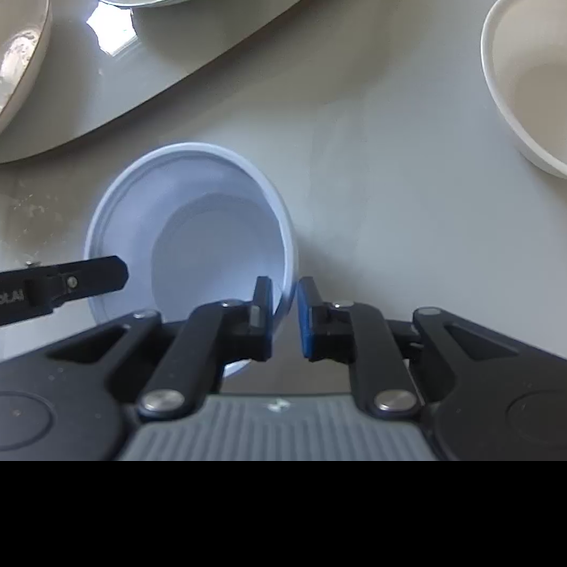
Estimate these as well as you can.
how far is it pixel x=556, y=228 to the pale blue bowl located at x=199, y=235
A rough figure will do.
190 mm
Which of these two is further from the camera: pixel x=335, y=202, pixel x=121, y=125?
pixel x=121, y=125
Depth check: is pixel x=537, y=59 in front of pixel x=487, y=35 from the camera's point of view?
no
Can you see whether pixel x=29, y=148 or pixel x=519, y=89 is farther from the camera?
pixel x=29, y=148
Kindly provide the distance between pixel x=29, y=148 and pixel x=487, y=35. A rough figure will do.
326 mm
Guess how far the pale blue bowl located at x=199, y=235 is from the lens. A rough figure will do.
192 mm
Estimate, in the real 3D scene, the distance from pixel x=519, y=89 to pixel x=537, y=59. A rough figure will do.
24 mm
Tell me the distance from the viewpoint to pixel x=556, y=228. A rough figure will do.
179 mm
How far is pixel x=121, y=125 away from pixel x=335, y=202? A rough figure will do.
162 mm
